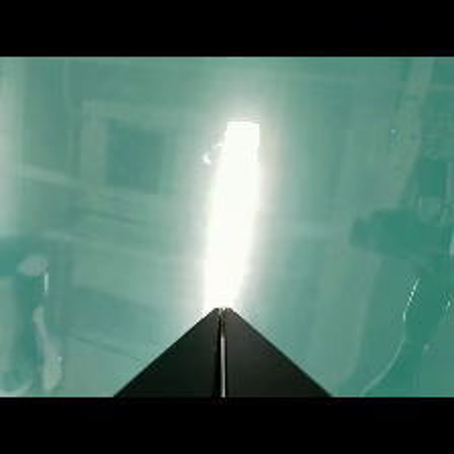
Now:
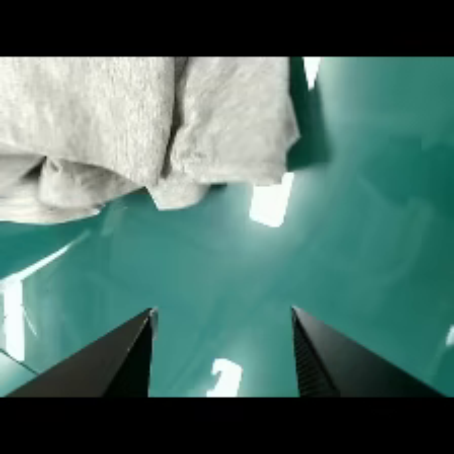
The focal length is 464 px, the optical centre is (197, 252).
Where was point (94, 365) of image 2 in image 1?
on the gripper
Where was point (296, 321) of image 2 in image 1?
on the gripper
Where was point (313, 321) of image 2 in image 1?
on the gripper
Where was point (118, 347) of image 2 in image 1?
on the gripper
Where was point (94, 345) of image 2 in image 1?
on the gripper
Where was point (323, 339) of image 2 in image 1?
on the gripper
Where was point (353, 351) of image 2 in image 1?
on the gripper
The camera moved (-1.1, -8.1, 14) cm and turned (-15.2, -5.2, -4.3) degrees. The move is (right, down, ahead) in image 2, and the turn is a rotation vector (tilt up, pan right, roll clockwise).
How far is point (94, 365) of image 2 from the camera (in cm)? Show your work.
Same point in image 1: it moves with the camera, so can't triangulate
Depth ≈ 12.0 cm
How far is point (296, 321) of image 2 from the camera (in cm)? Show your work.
Same point in image 1: it moves with the camera, so can't triangulate
Depth ≈ 15.4 cm
